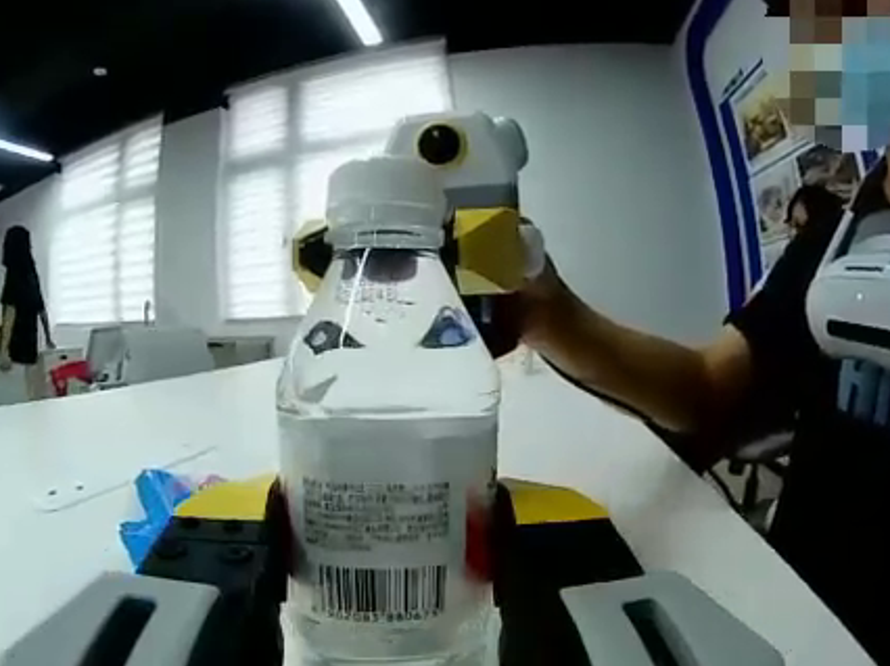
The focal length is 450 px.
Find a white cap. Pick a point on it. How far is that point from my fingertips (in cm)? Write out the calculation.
Where the fingertips would meet: pixel (396, 448), depth ≈ 12.4 cm
White cap: pixel (381, 191), depth ≈ 9.8 cm
Forward = object depth - fingertip depth = 9.8 - 12.4 = -2.6 cm
Right of the fingertips ≈ -0.3 cm
Down from the fingertips ≈ -7.0 cm
Total distance = √(forward² + right² + down²) = √((-2.6)² + (-0.3)² + (-7.0)²) = 7.5 cm
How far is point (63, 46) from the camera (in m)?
2.080
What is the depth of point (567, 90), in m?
2.370
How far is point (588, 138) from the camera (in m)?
2.318
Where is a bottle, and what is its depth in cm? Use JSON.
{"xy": [391, 383], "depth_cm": 8.6}
